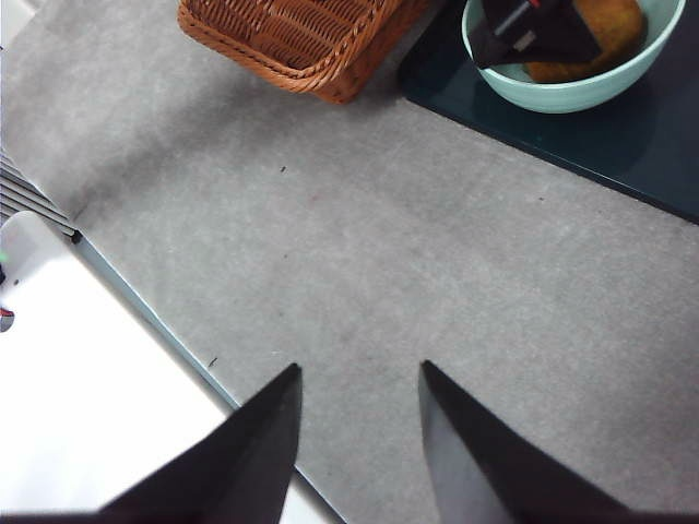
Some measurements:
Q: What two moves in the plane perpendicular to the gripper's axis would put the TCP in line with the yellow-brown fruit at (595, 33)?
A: The gripper should go 5.3 in to the right and 3.6 in up.
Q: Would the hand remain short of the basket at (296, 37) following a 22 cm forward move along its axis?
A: Yes.
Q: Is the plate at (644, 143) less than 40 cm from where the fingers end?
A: Yes.
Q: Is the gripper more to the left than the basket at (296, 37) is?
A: No.
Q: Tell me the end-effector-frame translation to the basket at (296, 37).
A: The hand-frame displacement from the fingertips to the basket at (296, 37) is 2.1 in to the left, 3.8 in up and 14.4 in forward.
